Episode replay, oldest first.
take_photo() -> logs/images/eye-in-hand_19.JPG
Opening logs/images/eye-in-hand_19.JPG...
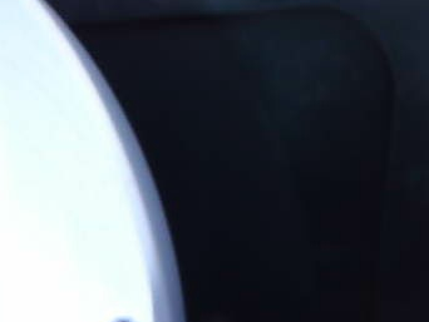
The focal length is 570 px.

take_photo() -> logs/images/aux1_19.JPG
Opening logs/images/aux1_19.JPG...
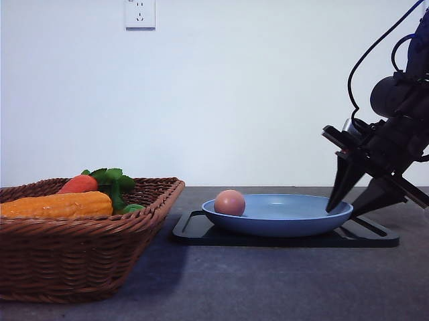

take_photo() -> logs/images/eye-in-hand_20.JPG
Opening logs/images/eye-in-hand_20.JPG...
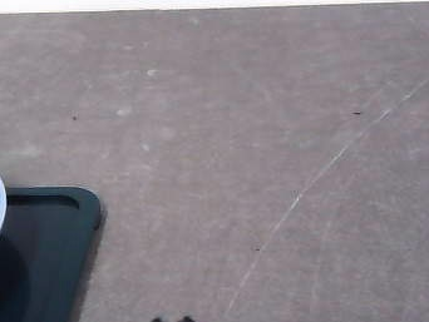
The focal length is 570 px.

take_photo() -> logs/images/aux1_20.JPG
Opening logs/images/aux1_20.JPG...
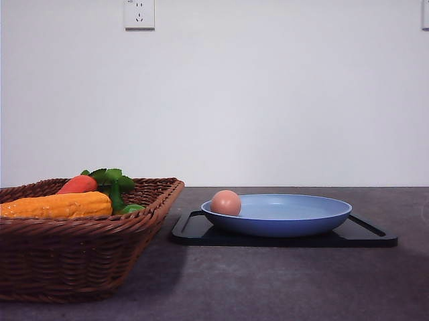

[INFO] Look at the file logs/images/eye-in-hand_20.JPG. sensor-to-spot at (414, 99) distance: 0.48 metres
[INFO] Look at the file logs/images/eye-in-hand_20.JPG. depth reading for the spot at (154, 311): 0.27 metres
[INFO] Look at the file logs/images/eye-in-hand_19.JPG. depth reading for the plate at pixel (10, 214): 0.15 metres
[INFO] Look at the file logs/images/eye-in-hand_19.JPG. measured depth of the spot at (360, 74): 0.10 metres
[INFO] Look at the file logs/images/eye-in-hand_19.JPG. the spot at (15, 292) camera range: 0.15 metres
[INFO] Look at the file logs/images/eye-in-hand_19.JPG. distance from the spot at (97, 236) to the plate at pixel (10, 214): 0.03 metres
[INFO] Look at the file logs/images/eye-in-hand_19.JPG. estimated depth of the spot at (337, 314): 0.11 metres
